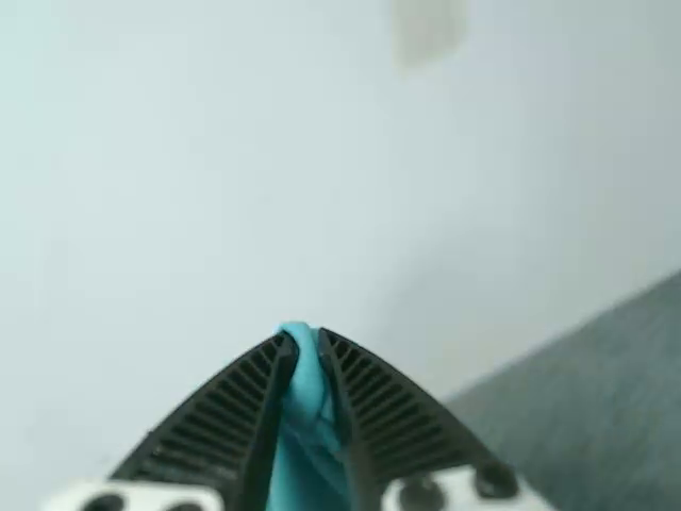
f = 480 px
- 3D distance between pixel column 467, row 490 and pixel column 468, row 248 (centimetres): 44.7
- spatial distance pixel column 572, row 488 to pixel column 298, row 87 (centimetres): 42.7
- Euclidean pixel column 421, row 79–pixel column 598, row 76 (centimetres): 17.2
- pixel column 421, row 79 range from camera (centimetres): 44.3
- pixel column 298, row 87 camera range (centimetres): 43.0
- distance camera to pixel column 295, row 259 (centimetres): 46.9
